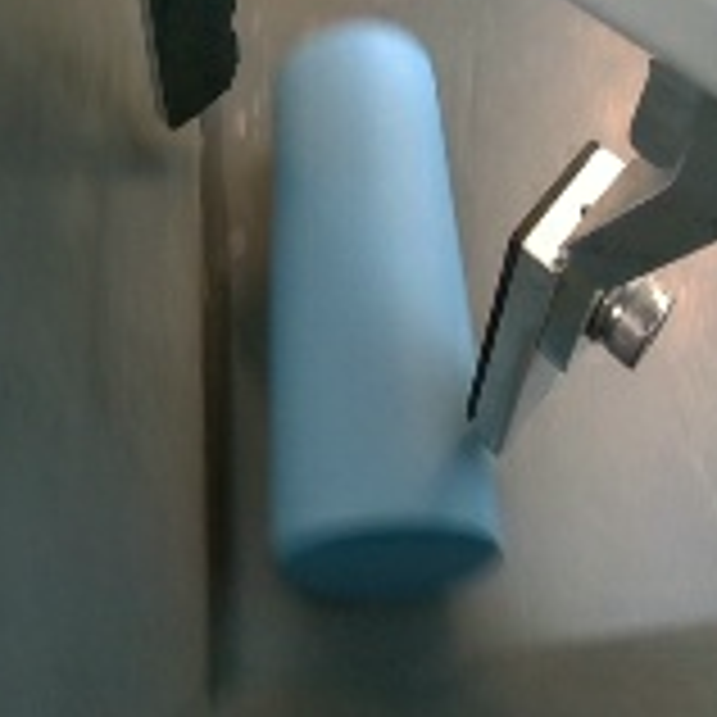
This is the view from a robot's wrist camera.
From the viewpoint, the spot at (224, 415) is farther than the spot at (288, 664) by approximately 2.4 cm.
Between the spot at (401, 88) and the spot at (288, 664), the distance is 10.0 cm.
Measured from the camera, the spot at (174, 664) is 12.4 cm away.
Seen from the camera, the spot at (392, 487) lies at a depth of 12.3 cm.
The spot at (283, 533) and the spot at (224, 415) sit about 4.2 cm from each other.
From the lens, the spot at (283, 533) is about 12.6 cm away.
